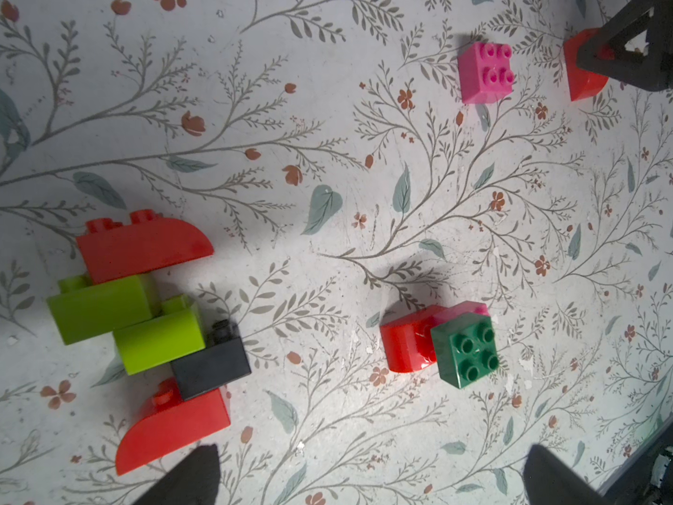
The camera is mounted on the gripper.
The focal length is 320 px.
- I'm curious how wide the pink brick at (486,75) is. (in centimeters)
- 3.8 centimeters
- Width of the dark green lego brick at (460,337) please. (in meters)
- 0.035 meters
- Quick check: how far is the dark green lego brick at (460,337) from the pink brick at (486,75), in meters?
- 0.175 meters
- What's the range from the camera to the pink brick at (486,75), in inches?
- 8.8 inches
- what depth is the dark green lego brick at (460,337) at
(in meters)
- 0.177 meters
